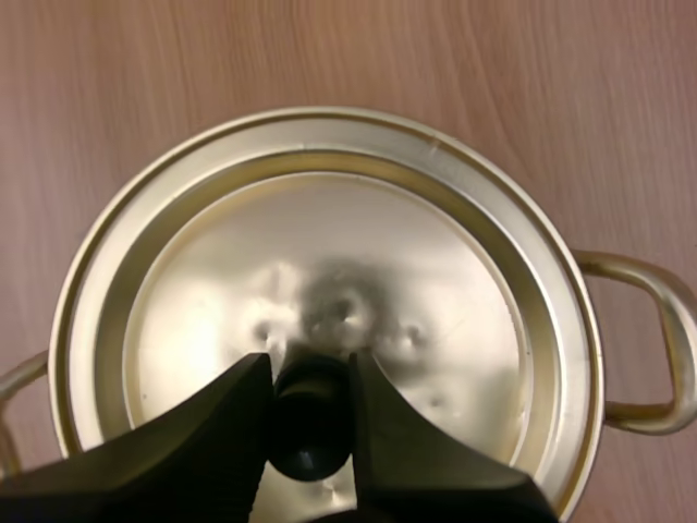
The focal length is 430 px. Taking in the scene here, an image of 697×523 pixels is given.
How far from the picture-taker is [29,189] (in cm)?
21.9

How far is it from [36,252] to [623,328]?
0.30 metres

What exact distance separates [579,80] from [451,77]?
58mm

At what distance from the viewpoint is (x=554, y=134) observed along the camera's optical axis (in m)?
0.20

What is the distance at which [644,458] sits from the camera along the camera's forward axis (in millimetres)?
204

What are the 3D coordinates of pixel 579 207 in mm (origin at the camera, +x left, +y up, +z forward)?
(-105, 25, 197)

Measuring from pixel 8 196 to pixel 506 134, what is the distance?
0.839 feet

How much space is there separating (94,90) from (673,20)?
0.28 meters

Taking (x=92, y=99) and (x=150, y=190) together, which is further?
(x=92, y=99)

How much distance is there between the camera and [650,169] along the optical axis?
19.3 centimetres

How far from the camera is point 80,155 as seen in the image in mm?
215

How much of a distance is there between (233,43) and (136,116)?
0.200ft

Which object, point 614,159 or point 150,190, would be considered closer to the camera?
point 150,190

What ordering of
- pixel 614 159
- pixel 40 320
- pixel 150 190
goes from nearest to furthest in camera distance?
pixel 150 190, pixel 614 159, pixel 40 320

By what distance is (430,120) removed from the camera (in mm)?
199

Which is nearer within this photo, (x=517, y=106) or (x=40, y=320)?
(x=517, y=106)

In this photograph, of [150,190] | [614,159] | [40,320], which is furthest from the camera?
[40,320]

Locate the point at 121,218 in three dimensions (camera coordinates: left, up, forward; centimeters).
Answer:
(8.0, 1.4, 14.4)

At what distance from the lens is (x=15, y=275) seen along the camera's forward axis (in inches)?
8.82

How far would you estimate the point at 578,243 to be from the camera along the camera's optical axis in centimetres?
19.8

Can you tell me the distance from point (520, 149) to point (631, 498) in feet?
0.59

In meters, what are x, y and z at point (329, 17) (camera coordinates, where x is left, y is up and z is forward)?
(0.013, 0.115, 0.199)

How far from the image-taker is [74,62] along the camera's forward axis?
0.692ft
